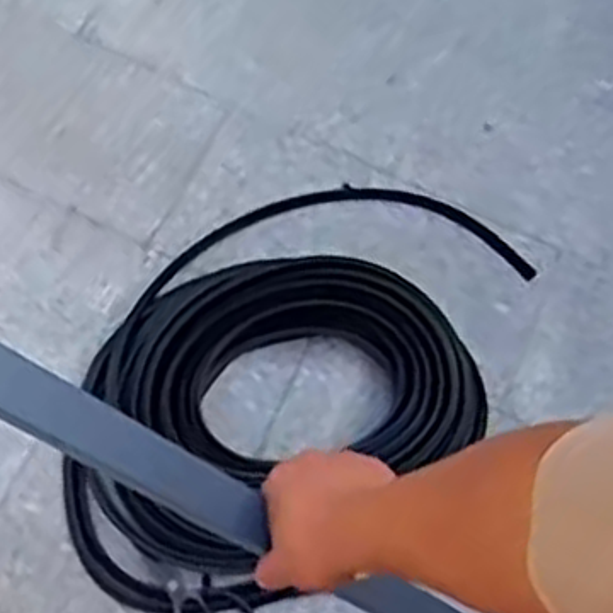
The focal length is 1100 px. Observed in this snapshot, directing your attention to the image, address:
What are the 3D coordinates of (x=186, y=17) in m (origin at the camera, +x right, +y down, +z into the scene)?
(-0.218, -0.524, 1.966)

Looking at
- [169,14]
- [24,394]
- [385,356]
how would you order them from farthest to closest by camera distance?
[169,14] > [385,356] > [24,394]

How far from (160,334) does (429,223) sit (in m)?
0.543

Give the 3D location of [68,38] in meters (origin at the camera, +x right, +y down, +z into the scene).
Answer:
(-0.416, -0.469, 1.891)

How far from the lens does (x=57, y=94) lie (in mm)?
1780

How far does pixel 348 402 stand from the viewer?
5.426 feet

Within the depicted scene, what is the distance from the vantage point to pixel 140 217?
5.763 feet

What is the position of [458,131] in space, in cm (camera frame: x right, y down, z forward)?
(26.3, -30.2, 190.0)

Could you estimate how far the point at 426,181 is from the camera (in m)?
1.860

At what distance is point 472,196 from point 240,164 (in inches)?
15.54

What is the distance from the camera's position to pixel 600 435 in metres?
0.443

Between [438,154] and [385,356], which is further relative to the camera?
[438,154]

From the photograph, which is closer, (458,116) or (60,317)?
(60,317)

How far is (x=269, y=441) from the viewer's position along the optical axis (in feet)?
5.322

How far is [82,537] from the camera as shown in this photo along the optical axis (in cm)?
153.2

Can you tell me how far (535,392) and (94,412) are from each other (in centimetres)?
113.4

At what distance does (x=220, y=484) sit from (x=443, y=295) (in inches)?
41.00

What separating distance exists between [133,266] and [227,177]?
222mm

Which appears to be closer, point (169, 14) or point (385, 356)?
point (385, 356)

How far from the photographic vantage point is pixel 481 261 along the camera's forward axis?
180.8 centimetres

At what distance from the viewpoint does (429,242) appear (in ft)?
5.931

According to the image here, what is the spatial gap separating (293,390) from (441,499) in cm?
109.0

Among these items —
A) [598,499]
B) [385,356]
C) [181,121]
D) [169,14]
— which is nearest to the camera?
[598,499]
